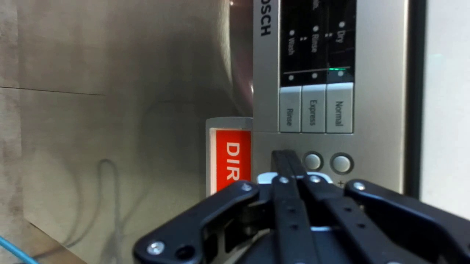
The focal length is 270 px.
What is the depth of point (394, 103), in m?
0.15
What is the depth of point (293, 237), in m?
0.08
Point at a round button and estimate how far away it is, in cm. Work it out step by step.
Location: (342, 162)
Edge pixels: (331, 164), (351, 164)
Apparent span = 351 − 331 = 20 px
Real span ≈ 1.2 cm
Depth = focal length × real span ÷ apparent span = 270 × 1.2 ÷ 20 = 16.2 cm
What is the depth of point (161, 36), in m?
0.31
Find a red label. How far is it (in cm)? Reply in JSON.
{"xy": [232, 155], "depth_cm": 22.5}
